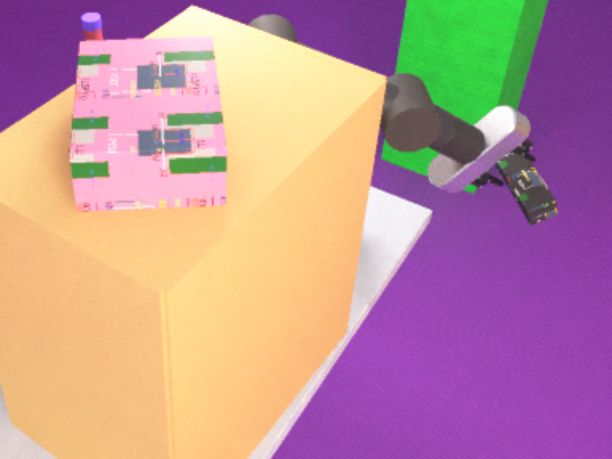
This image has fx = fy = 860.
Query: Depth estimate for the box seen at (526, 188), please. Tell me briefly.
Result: Depth: 133 cm.
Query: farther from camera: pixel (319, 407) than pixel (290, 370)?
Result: yes
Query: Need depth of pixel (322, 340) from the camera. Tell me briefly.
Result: Depth: 118 cm.
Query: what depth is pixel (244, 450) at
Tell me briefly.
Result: Close to 109 cm.
